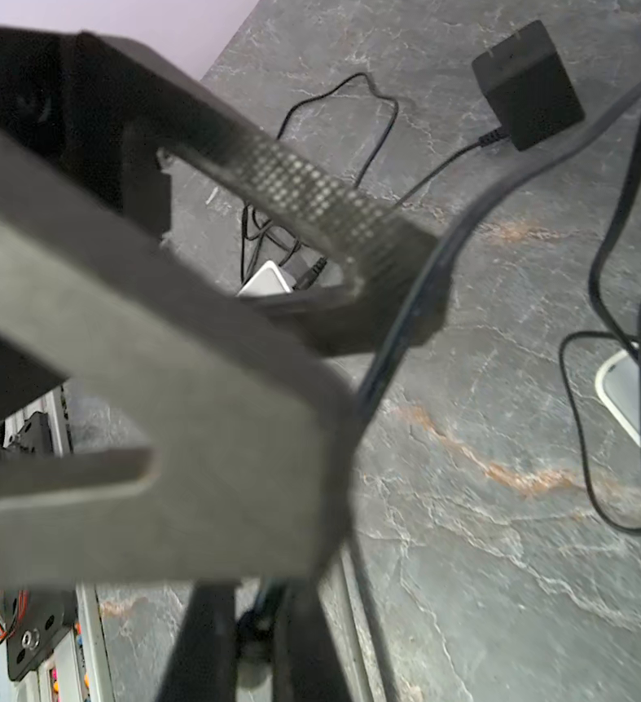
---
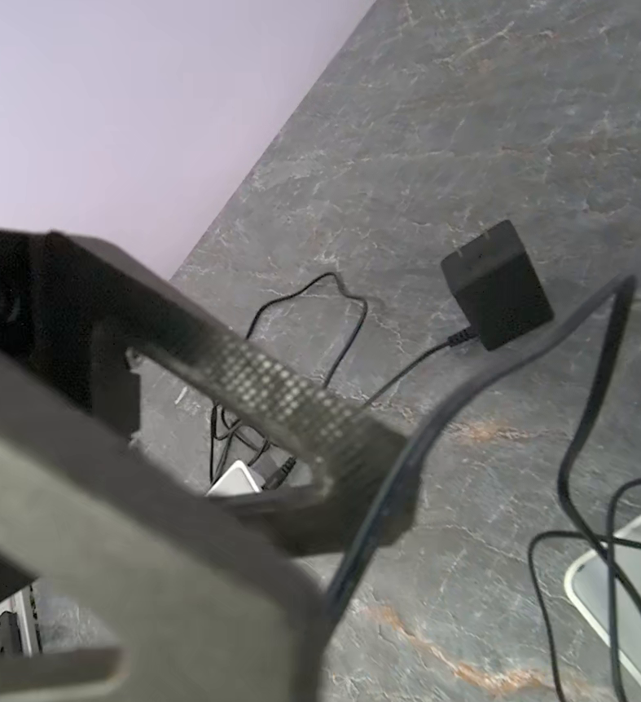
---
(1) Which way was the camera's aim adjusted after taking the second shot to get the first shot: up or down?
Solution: down
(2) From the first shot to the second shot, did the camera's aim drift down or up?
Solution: up
